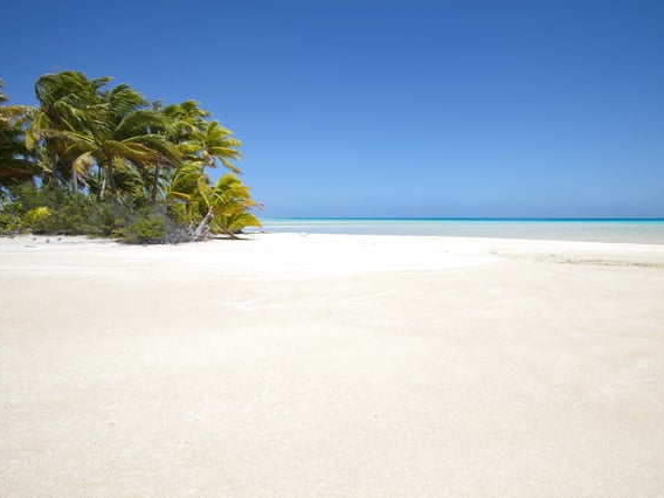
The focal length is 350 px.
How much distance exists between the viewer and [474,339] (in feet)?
8.91

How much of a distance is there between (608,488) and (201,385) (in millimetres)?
1941

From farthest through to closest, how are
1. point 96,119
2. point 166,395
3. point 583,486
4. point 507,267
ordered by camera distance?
point 96,119 → point 507,267 → point 166,395 → point 583,486

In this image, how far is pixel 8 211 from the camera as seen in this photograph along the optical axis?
44.2ft

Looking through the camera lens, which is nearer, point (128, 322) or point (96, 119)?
point (128, 322)

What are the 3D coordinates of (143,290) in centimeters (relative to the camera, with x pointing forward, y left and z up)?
(448, 236, -52)

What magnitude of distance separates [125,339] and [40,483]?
5.18ft

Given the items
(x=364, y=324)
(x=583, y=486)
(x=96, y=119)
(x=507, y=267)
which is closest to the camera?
(x=583, y=486)

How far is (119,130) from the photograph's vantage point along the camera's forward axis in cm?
1460

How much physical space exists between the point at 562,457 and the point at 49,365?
2880 mm

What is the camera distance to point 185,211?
15.0 meters

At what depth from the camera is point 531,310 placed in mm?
3530

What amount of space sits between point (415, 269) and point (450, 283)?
4.83 feet

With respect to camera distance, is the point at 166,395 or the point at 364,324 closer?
the point at 166,395

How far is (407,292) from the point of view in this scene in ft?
14.4

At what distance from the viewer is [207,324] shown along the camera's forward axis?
3.16 meters

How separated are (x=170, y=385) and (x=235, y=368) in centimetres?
38

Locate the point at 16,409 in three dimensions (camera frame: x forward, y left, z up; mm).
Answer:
(1778, 1541, -790)

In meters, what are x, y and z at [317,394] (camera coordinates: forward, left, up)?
(1.92, 0.08, -0.80)

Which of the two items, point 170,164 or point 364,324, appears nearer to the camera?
point 364,324

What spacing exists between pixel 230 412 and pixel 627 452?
177cm

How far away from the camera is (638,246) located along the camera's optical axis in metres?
12.9

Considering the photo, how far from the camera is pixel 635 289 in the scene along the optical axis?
446 centimetres
